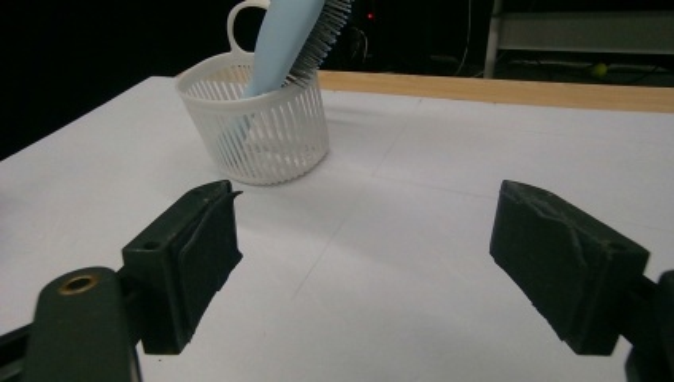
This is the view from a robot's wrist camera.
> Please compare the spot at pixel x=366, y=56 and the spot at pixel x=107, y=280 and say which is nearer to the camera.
spot at pixel x=107, y=280
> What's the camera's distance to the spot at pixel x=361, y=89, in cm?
49.6
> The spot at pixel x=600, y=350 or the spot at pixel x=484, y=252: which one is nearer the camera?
spot at pixel x=600, y=350
